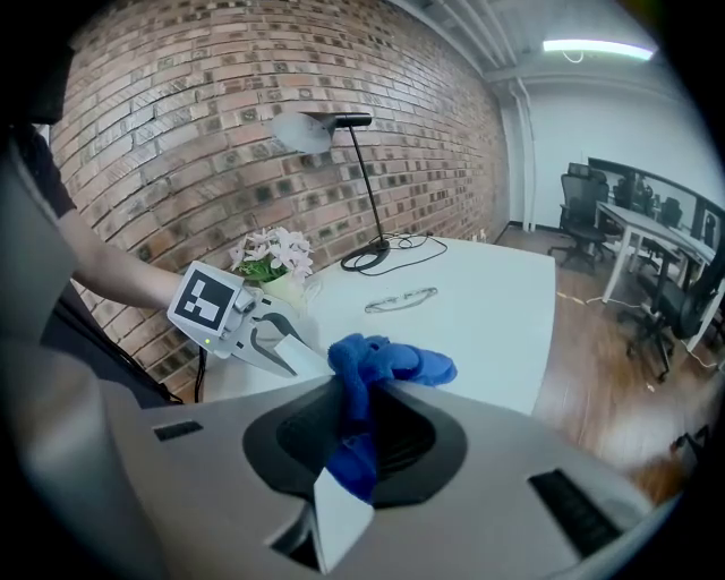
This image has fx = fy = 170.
Q1. How far apart, point to point, are pixel (420,325) and pixel (323,383) (cm)?
A1. 21.8 cm.

Q2. How far away from the viewer does pixel (448,297) sit (cm)?
A2. 31.1 cm.

Q3. How do pixel (323,383) and pixel (474,394) compare, which is closer to the camera?
A3. Pixel (323,383).

Q4. pixel (387,351) vs pixel (346,154), which is further away
A4. Pixel (346,154).

Q5. How far into the scene is pixel (420,325), counting from the camera (cm)?
A5. 27.0 cm.

Q6. Would you say pixel (356,289) lies more than 30 cm from where the camera is? Reply YES or NO.
A6. YES.

